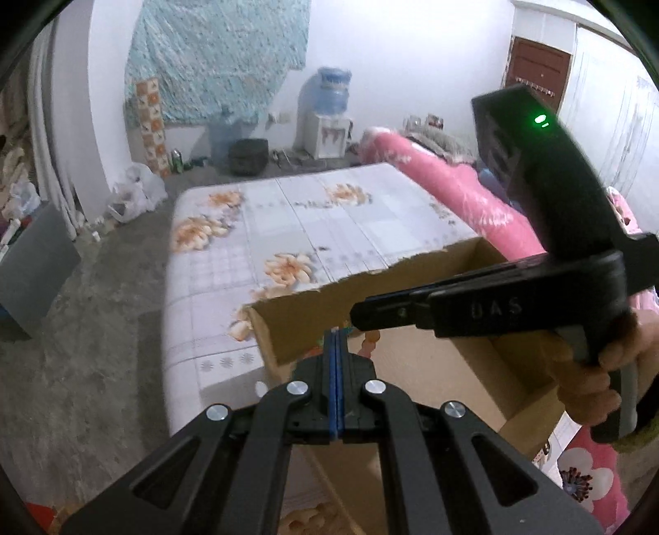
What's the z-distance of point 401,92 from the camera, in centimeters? 169.8 centimeters
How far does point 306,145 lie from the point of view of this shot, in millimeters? 1835 millimeters
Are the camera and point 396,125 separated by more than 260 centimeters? no
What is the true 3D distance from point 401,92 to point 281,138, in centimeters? 111.8 centimeters
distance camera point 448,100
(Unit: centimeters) 183.1 centimeters
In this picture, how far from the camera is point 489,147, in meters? 0.094 meters
